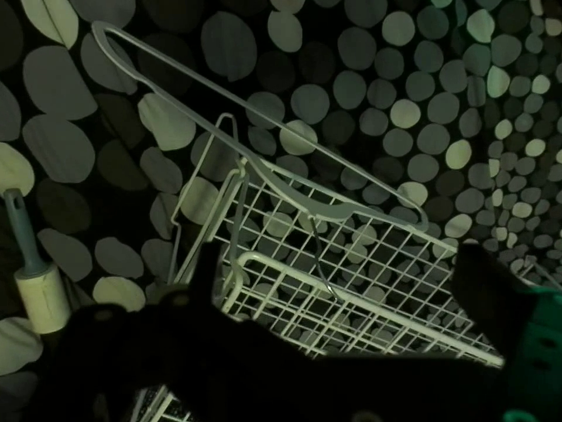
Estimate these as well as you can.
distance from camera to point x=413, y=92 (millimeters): 596
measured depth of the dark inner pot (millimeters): Not found
